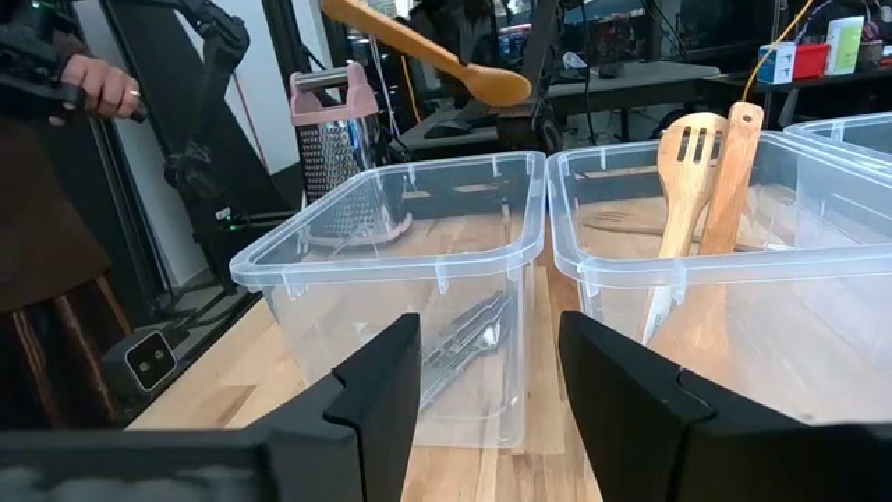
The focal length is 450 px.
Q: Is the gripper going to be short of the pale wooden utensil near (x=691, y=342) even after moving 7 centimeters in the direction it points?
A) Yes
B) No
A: A
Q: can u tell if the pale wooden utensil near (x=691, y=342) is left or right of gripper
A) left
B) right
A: B
